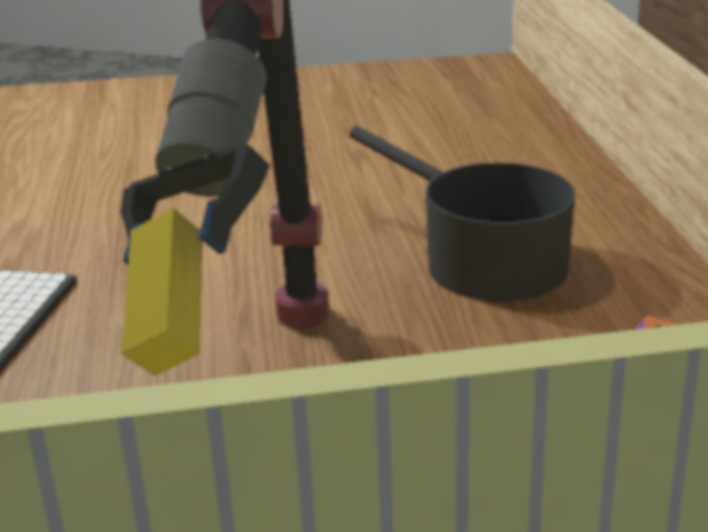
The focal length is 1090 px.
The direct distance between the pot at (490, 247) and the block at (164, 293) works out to 0.7m.
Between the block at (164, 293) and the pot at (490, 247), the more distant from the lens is the pot.
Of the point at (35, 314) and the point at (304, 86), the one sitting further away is the point at (304, 86).
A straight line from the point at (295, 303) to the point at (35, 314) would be 0.3m long.
